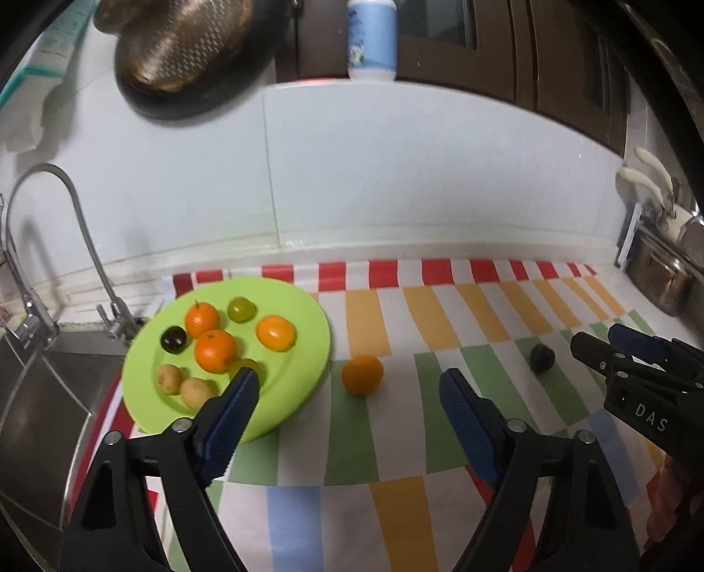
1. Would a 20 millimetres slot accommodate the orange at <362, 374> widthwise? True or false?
false
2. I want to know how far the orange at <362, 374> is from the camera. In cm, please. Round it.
approx. 20 centimetres
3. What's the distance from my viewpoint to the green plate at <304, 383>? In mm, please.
approx. 198 millimetres
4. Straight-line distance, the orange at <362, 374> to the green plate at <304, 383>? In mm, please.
approx. 45 millimetres
